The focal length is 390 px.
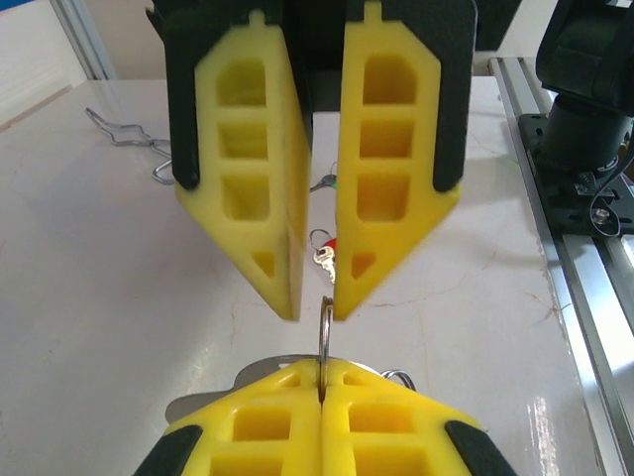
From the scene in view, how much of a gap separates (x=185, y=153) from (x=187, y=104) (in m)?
0.010

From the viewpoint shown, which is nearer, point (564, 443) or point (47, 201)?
point (564, 443)

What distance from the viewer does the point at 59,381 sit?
0.847 ft

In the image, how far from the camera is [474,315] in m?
0.265

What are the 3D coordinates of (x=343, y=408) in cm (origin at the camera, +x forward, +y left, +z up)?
(7.0, -0.5, -3.1)

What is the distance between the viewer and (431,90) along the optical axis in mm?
77

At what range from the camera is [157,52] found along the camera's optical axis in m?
0.729

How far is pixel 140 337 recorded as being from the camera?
278 mm

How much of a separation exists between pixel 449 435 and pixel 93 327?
0.975 ft

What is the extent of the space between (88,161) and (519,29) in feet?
2.070

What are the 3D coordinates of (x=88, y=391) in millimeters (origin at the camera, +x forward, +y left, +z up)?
(251, 149, -100)

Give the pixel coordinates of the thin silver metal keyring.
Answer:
(323, 321)

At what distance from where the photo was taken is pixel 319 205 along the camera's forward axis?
0.370m

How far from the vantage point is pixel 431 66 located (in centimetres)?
7.6

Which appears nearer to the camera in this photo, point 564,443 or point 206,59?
point 206,59

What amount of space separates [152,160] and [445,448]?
0.477 metres

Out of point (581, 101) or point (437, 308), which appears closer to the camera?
point (437, 308)

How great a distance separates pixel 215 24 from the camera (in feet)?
0.263
